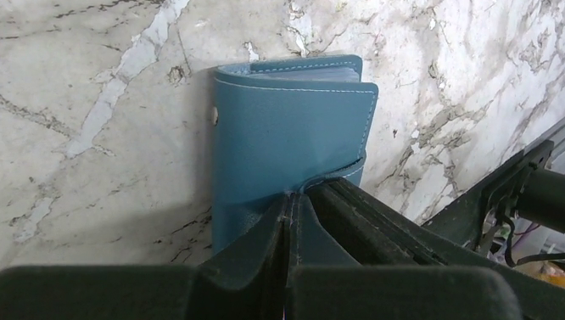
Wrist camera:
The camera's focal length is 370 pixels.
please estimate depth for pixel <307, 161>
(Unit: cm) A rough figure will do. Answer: approx. 15 centimeters
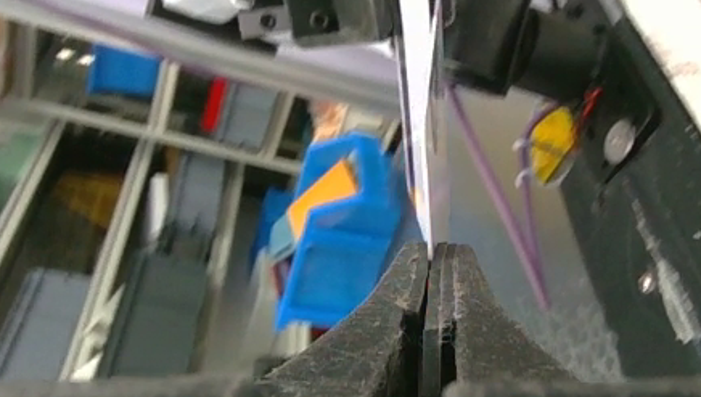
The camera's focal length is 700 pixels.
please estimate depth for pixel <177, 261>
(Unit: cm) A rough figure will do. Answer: approx. 227 centimeters
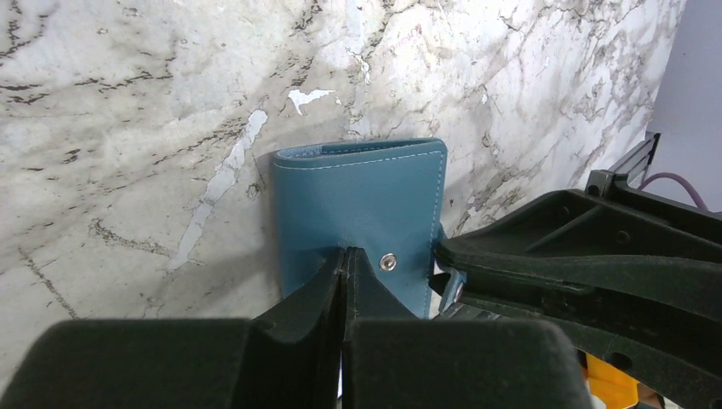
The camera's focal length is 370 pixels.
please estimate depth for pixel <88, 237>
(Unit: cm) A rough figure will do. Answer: approx. 10 centimeters
